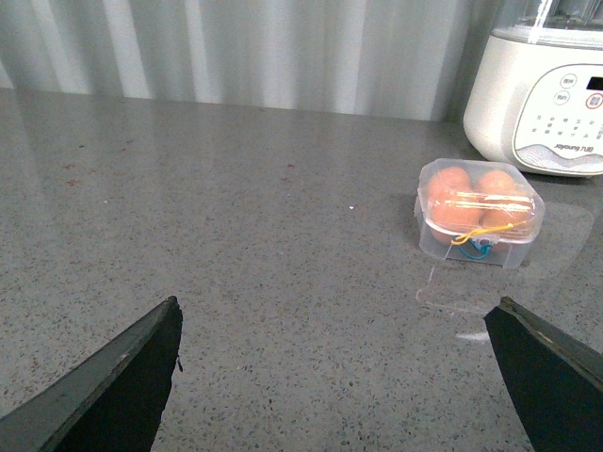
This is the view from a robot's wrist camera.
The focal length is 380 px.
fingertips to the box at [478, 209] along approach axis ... 21.1 cm
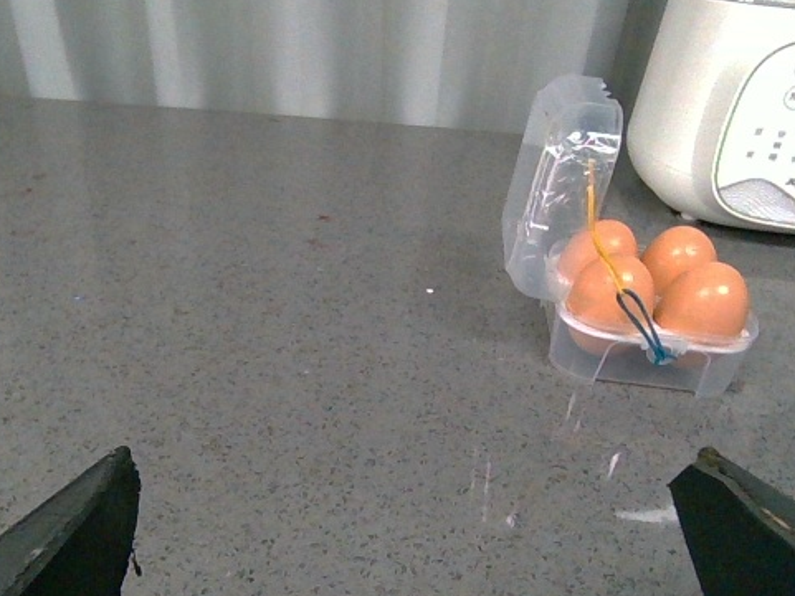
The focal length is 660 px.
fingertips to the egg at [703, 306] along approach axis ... 20.5 cm
